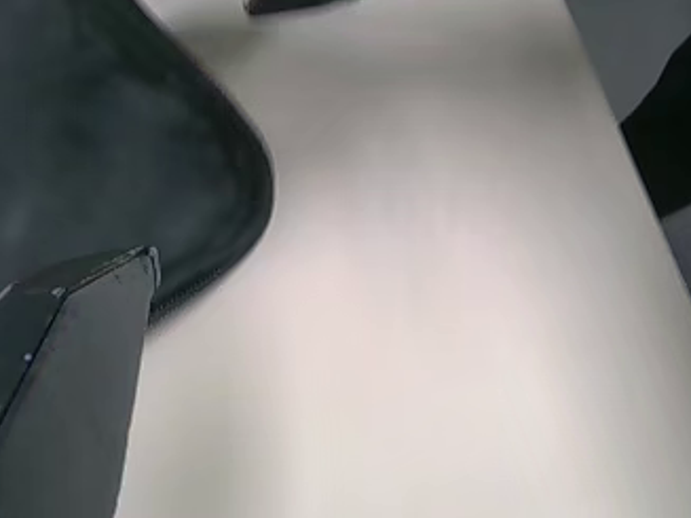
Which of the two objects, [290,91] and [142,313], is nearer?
[142,313]

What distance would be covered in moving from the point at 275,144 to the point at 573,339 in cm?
10.9

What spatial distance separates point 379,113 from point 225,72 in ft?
0.180

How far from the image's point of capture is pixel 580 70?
1.037 feet

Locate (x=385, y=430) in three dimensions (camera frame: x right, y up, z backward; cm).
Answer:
(1.0, -4.3, -21.2)

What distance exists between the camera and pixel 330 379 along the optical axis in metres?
0.219

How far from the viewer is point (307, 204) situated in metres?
0.252

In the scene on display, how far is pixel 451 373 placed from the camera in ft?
0.734

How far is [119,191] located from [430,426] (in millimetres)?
110

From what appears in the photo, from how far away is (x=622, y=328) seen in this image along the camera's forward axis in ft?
0.782

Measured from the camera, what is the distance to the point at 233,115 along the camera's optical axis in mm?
263

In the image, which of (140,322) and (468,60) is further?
(468,60)

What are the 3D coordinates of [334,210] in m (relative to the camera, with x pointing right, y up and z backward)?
(-0.003, 0.015, -0.252)

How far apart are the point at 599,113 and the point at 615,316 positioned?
0.305 feet

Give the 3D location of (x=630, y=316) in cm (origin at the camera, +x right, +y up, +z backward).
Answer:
(8.2, -1.6, -24.1)

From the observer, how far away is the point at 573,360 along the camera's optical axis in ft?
0.758

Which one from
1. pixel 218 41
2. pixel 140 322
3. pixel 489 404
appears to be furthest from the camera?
pixel 218 41

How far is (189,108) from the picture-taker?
0.864 feet

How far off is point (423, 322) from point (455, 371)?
16 millimetres

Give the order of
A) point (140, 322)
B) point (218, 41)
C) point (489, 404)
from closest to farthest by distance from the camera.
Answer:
point (140, 322)
point (489, 404)
point (218, 41)

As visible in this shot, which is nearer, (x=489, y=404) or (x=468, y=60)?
(x=489, y=404)

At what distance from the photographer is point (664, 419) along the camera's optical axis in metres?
0.222

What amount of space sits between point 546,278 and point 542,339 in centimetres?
2.2
